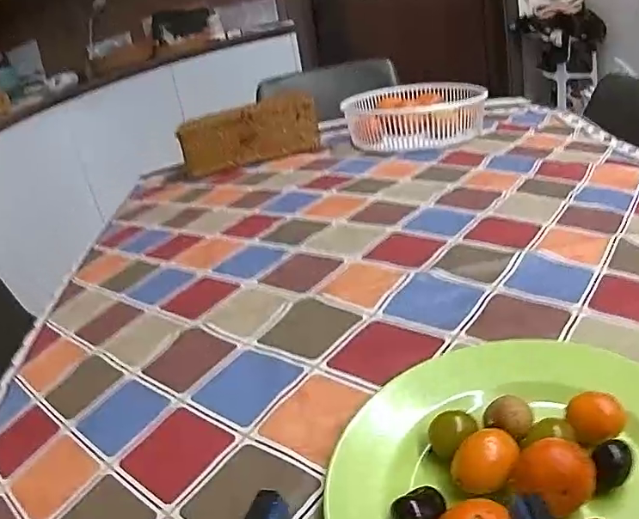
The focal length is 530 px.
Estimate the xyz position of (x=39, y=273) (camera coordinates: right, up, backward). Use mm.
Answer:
(-832, -3, -1422)

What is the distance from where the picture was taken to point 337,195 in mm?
718

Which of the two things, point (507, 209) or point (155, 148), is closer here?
point (507, 209)

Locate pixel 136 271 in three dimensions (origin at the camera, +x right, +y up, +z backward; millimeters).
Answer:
(-230, -8, -640)

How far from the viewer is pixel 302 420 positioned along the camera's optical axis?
33.7 centimetres

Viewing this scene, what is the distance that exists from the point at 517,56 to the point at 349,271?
2.12 metres

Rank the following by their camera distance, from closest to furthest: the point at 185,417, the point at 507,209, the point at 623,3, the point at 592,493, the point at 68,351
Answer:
the point at 592,493, the point at 185,417, the point at 68,351, the point at 507,209, the point at 623,3

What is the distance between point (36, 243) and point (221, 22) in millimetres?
1137

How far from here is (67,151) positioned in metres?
1.78

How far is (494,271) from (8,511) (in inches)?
17.84

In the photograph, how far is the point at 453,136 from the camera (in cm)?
89.3

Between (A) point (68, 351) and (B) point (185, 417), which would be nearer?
(B) point (185, 417)

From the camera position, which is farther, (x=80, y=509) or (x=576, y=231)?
(x=576, y=231)

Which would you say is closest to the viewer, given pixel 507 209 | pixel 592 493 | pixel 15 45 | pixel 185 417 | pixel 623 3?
pixel 592 493

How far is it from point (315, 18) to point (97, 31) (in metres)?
0.95

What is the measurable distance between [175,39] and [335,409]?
1978mm

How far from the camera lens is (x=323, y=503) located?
0.25 m

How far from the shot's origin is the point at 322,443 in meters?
0.31

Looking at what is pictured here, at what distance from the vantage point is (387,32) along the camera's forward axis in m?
2.29

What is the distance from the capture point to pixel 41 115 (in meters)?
1.60

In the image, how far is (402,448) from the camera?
27.9cm

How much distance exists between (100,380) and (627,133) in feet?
2.81

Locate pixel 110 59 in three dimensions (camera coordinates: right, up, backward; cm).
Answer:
(-85.1, 83.3, -192.3)
